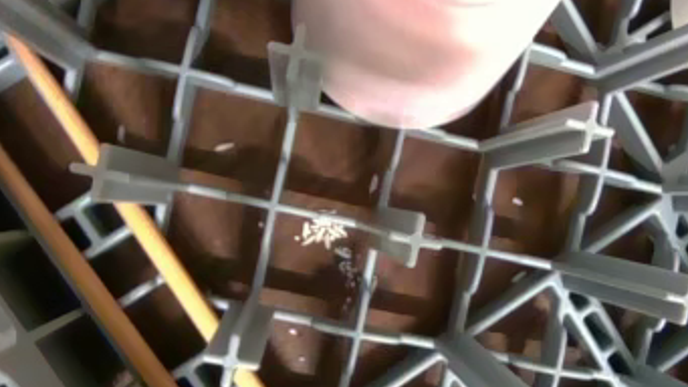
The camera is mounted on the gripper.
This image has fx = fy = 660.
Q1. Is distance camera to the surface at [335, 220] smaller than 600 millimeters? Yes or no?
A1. Yes

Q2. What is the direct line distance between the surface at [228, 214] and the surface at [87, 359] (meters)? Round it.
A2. The distance is about 0.07 meters.

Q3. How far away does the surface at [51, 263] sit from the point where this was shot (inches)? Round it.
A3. It's roughly 9 inches from the lens.

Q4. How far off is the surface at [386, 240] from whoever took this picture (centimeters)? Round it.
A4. Maybe 21 centimeters.

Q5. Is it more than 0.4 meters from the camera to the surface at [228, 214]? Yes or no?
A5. No

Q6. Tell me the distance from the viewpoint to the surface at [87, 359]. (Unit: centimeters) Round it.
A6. It's roughly 23 centimeters from the lens.

